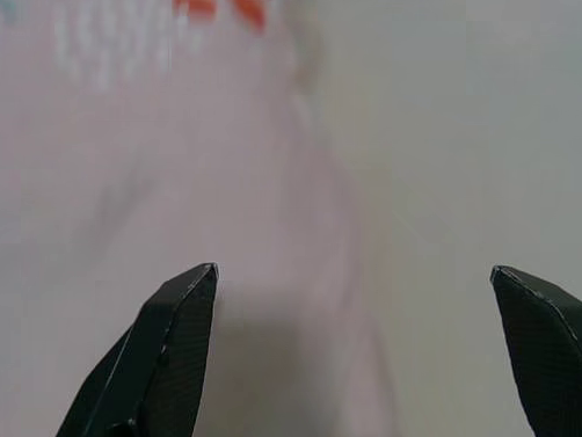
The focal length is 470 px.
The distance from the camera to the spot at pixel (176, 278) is 10.5 centimeters.
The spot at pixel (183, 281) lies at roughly 10.3 centimeters from the camera.
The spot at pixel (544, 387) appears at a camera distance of 8.6 centimeters.
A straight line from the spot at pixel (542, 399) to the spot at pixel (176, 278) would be 7.9 centimeters long.
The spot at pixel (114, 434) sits 6.8 centimeters from the camera.
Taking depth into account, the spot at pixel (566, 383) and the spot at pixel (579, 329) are 1.0 centimeters apart.
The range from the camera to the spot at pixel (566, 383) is 7.9 centimeters.
